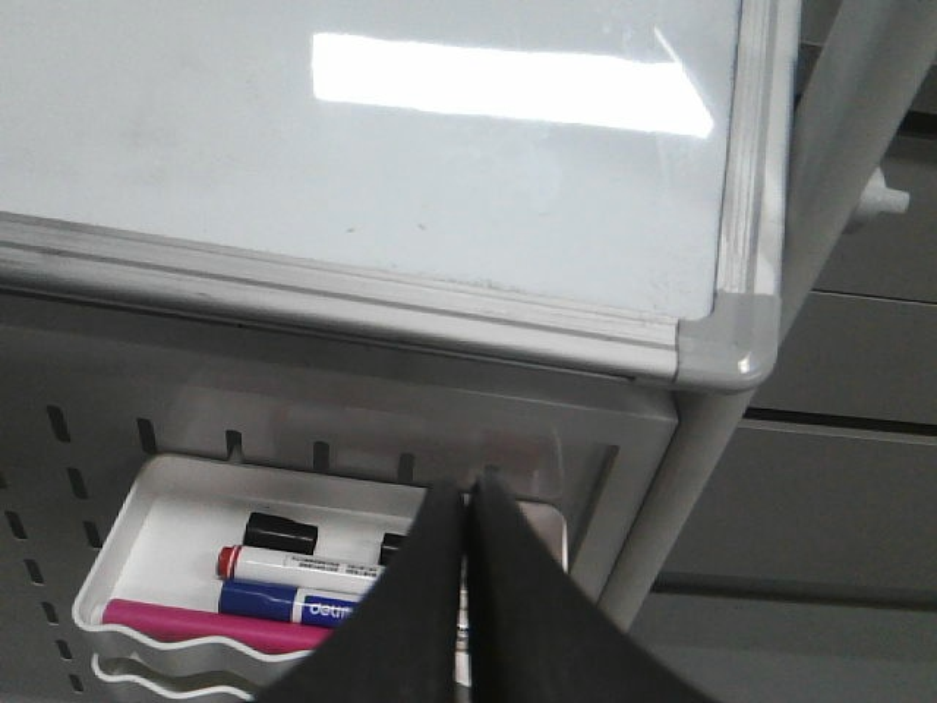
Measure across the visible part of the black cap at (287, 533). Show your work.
Real span ≈ 3.2 cm
Edges: (247, 528), (316, 538)
Apparent span = √((316 - 247)² + (538 - 528)²) = 70 px
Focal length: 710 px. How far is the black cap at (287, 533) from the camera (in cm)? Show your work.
Distance from the camera = focal length · real span / apparent span = 710 · 3.2 / 70 = 32.5 cm
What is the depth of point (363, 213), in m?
0.228
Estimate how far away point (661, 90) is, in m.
0.242
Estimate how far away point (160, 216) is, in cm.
22.2
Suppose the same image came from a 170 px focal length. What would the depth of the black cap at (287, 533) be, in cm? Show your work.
Distance from the camera = focal length · real span / apparent span = 170 · 3.2 / 70 = 7.8 cm
